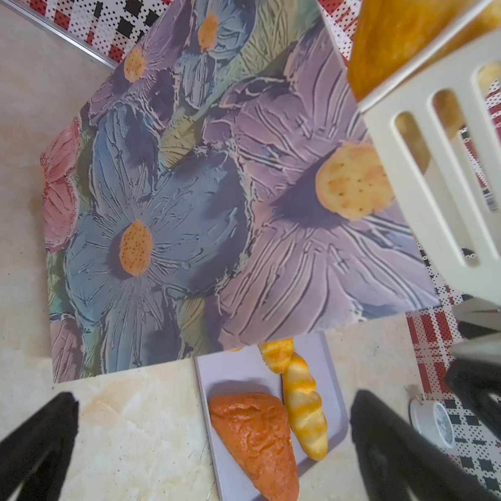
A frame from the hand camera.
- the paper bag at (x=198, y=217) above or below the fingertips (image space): above
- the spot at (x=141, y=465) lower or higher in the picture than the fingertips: lower
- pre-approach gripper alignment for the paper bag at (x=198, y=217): left by 0.6 cm, then up by 3.6 cm
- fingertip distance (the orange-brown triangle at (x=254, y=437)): 26.8 cm
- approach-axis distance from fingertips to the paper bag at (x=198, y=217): 7.2 cm
